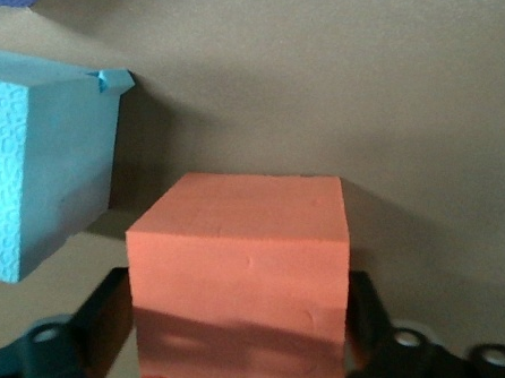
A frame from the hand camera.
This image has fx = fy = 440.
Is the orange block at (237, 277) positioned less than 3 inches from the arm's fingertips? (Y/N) Y
